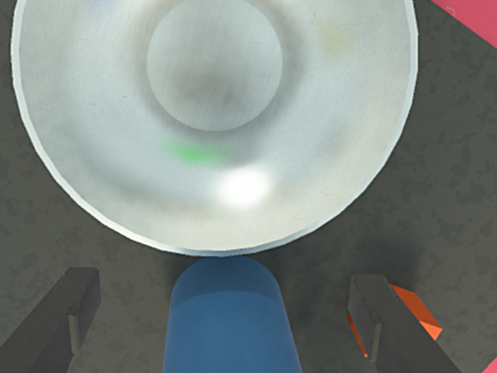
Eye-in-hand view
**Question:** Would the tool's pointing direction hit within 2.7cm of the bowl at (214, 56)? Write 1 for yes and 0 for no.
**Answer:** 0

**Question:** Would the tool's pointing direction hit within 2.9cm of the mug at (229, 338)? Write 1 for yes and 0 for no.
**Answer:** 0

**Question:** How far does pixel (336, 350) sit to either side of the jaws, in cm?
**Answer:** right: 6.9

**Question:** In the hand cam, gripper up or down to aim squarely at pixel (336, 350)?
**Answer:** down

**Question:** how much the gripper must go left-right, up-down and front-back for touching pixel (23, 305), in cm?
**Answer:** left: 11.8, down: 9.9, forward: 12.0

